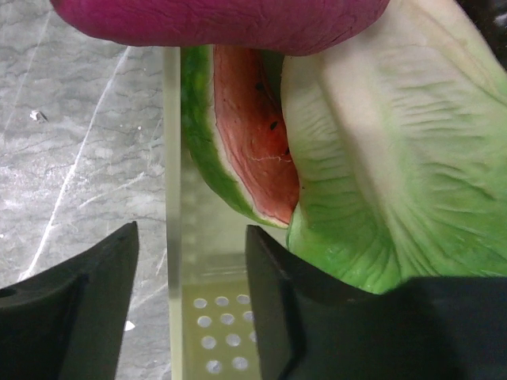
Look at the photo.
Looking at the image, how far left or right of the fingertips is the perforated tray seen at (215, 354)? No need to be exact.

Right by 1 cm

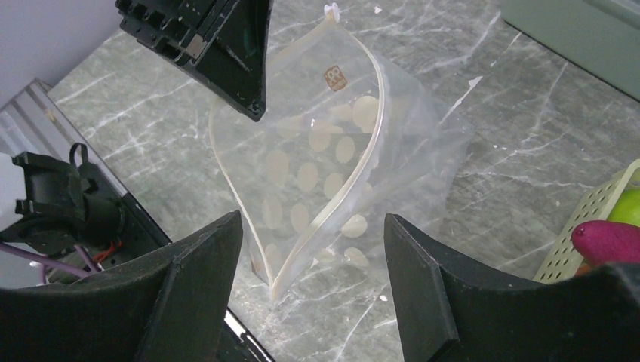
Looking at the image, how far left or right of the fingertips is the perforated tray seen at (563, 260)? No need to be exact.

Right by 23 cm

